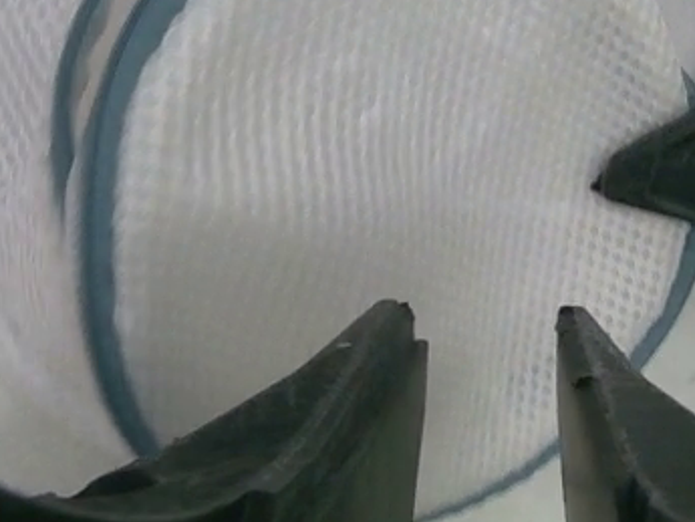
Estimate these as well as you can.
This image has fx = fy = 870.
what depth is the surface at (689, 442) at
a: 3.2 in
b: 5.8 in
a
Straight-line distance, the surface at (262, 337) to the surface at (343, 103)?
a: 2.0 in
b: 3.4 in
a
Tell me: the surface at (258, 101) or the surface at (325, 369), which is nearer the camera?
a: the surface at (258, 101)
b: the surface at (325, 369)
b
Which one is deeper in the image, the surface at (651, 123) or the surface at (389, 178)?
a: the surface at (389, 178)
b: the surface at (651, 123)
b
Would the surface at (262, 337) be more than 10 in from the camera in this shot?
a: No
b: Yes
a
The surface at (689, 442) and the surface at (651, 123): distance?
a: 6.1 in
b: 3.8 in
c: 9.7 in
a
